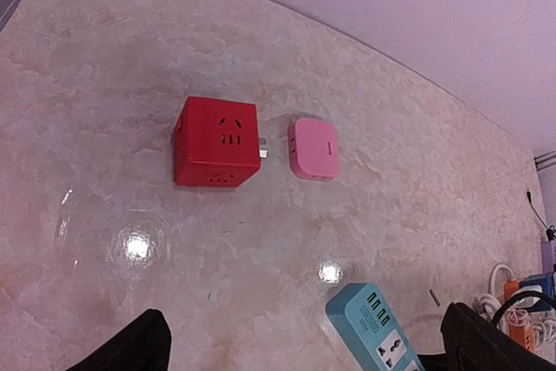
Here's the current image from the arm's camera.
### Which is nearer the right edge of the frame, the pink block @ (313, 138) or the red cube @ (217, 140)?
The pink block.

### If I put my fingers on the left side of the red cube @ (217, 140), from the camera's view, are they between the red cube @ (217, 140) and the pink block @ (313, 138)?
No.

